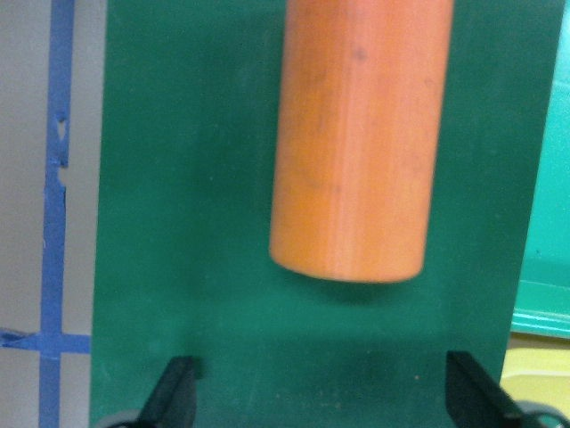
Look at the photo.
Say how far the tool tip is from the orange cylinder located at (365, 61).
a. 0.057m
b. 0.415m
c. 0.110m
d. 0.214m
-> c.
